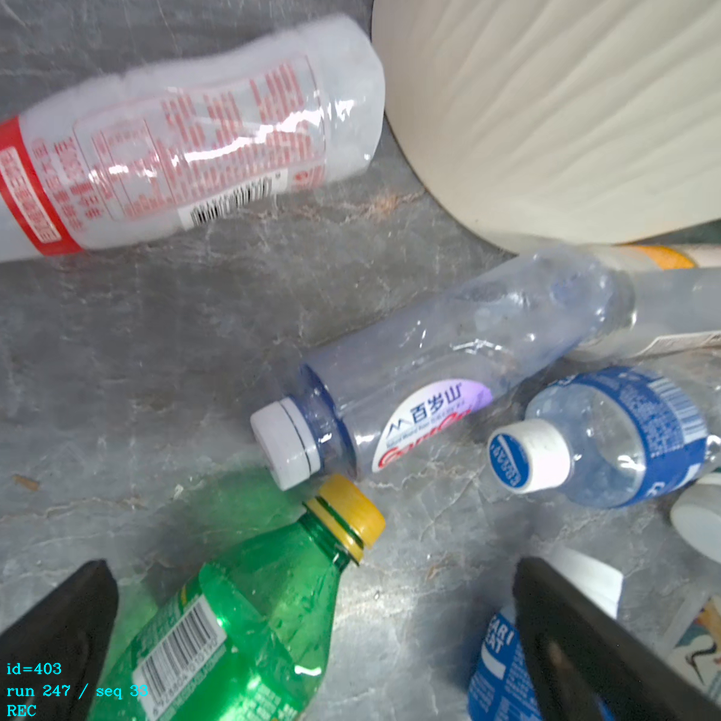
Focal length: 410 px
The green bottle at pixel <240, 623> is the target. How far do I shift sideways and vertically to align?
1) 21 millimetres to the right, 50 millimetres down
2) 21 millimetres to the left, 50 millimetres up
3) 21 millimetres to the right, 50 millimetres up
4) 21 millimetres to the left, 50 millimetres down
4)
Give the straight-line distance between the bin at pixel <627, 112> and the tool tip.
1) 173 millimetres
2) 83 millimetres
1)
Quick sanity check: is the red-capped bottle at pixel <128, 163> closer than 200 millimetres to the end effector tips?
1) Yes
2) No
1)
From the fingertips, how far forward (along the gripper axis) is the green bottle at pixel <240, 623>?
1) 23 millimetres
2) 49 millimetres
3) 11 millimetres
1)
